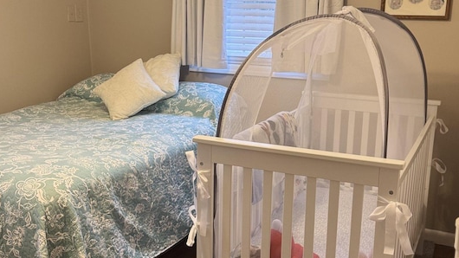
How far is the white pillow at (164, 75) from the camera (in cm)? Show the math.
Opposite edges: (166, 53), (166, 97)
True span ≈ 30.7 cm
Span in the image = 97 - 53 = 44 px
Focal length ≈ 500 px
Distance = focal length · true span / span in the image = 500 · 30.7 / 44 = 348.9 cm
